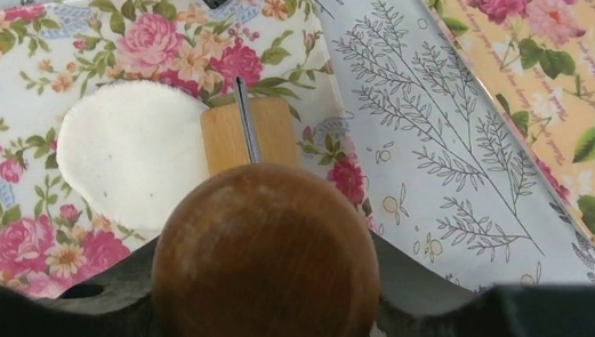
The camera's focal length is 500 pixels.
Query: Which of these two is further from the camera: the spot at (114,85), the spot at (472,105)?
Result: spot at (472,105)
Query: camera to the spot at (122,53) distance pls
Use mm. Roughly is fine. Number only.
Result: 251
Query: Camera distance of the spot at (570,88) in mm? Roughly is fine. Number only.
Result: 296
